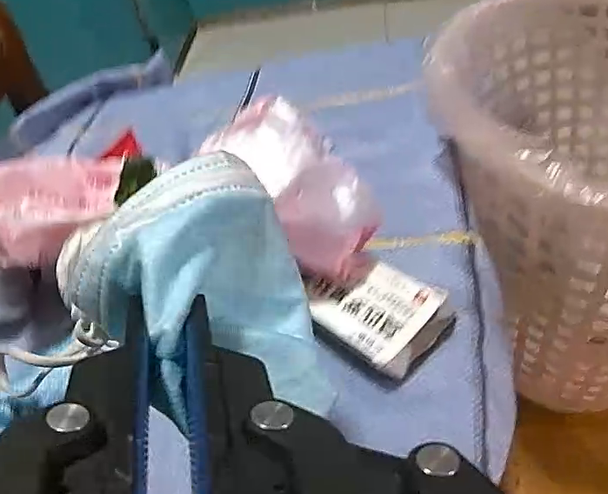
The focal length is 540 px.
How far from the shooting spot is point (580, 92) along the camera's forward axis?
16.29 inches

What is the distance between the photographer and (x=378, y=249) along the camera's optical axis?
0.936ft

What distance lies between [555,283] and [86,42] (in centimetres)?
117.7

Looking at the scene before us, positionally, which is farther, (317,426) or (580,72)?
(580,72)

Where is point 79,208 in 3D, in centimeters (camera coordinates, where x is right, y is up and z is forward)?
(-12.0, 2.0, 27.0)

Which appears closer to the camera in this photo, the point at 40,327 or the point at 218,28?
the point at 40,327

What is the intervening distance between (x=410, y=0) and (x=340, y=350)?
1.594 meters

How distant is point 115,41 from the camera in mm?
1247

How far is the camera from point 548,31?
380 millimetres

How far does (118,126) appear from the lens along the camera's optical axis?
1.515 feet

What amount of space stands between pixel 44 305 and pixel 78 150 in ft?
0.625

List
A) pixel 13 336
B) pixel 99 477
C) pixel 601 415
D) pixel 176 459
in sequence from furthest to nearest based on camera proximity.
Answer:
pixel 601 415, pixel 13 336, pixel 176 459, pixel 99 477

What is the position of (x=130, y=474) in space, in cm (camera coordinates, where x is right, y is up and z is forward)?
(-2.4, -3.5, 7.2)

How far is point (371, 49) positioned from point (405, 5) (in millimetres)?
1262

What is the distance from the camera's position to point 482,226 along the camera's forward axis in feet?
0.961

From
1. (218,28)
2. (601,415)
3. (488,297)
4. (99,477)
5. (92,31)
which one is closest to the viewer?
(99,477)

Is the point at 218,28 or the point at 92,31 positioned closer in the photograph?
the point at 92,31

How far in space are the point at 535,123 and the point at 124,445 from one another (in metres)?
0.442

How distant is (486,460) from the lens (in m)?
0.197

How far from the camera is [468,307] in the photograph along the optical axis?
0.248m

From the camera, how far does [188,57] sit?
63.22 inches

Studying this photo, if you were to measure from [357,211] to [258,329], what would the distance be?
4.62 inches

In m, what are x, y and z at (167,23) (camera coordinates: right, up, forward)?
(-0.400, 0.682, 1.497)
